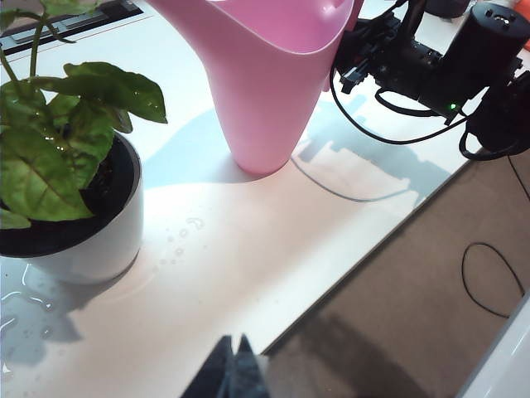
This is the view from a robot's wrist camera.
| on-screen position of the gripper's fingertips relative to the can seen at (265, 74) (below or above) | below |
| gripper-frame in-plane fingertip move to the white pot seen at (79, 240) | left 13 centimeters, then down 8 centimeters |
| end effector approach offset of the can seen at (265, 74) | 27 centimeters |
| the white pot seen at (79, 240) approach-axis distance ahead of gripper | 16 centimeters |
